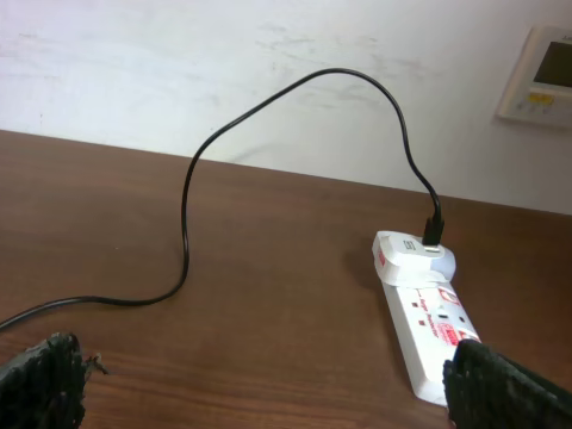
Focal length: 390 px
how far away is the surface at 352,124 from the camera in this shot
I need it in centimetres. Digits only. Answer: 59.0
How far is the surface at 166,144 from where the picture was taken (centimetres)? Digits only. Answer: 60.3
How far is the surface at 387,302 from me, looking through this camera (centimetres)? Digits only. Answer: 38.8
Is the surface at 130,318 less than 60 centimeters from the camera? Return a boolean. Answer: True
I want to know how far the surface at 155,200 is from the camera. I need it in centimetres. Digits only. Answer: 48.1
